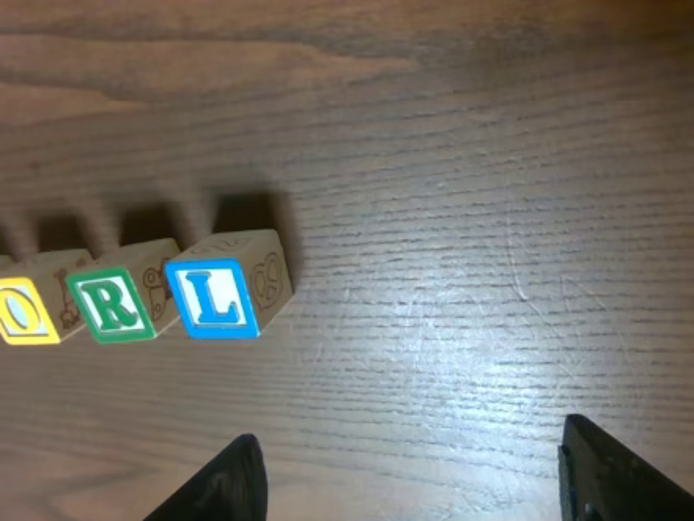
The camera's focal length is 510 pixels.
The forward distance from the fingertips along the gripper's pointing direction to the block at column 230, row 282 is 8 centimetres.
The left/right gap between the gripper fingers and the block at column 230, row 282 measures 6 centimetres left.
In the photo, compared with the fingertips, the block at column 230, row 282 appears higher.
